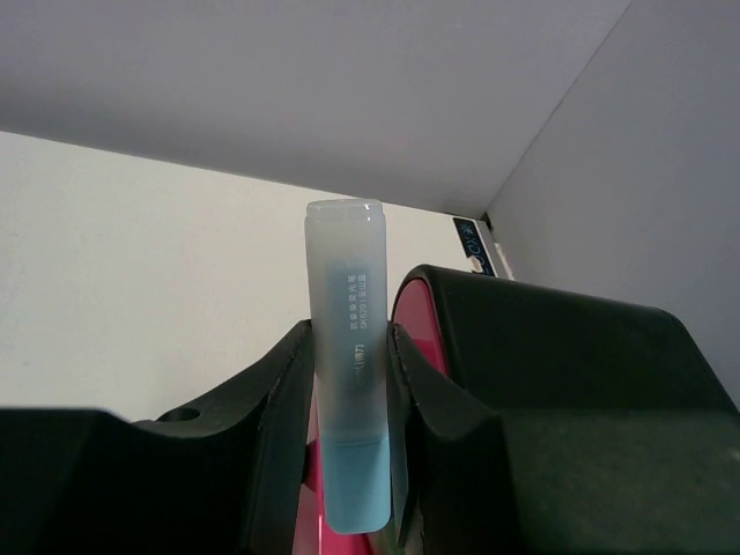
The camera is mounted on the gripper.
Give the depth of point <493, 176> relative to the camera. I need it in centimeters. 65.2 cm
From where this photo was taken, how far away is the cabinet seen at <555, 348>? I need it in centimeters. 24.5 cm
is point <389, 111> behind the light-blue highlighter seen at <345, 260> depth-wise yes
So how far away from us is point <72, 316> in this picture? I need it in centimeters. 35.5 cm
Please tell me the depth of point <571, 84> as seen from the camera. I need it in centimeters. 54.9 cm
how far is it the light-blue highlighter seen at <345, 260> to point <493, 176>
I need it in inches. 22.5 in
